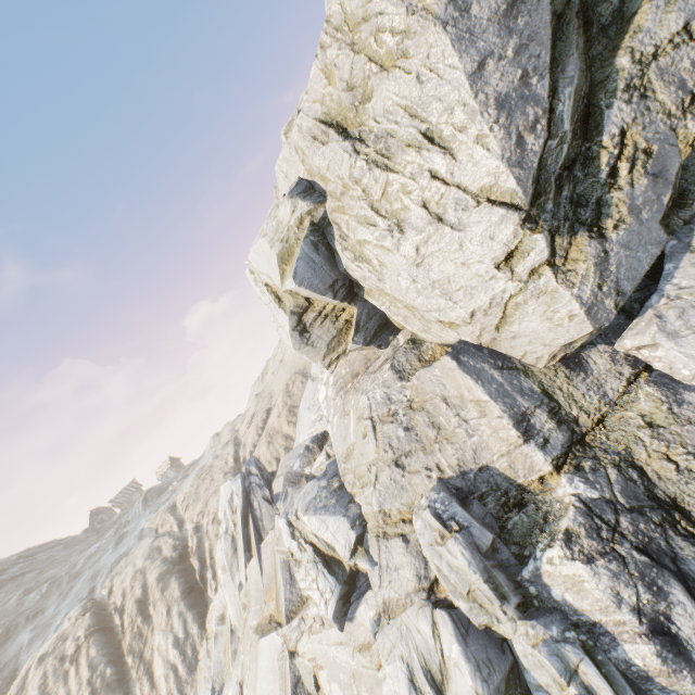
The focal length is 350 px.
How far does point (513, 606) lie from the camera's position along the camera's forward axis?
33.4 ft

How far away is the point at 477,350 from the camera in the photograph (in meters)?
13.3

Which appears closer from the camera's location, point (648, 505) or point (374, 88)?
point (648, 505)

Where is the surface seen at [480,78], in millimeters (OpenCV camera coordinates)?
(3700, -7475, 9664)

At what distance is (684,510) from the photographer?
30.8ft

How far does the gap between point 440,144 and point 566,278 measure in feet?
18.2

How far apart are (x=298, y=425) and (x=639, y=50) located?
28443 mm

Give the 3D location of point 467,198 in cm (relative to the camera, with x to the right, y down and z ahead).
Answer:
(367, -457, 1062)

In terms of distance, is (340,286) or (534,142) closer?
(534,142)

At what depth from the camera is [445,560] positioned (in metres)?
11.2

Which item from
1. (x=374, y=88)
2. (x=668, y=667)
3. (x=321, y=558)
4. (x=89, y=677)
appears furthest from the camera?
(x=89, y=677)

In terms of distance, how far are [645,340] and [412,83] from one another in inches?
414

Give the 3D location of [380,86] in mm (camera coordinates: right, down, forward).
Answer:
(1101, -8678, 11547)

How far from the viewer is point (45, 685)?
2752 cm

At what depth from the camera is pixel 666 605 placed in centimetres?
859

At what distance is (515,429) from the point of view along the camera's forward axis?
11617 mm

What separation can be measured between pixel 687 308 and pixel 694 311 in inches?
6.0

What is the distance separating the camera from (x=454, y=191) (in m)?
10.9

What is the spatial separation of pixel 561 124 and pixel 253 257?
50.9 ft

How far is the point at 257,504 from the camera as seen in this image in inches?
831

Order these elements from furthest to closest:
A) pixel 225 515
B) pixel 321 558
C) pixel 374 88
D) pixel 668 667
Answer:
1. pixel 225 515
2. pixel 321 558
3. pixel 374 88
4. pixel 668 667

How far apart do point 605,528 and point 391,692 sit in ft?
28.9

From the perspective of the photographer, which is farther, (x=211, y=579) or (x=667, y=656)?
(x=211, y=579)
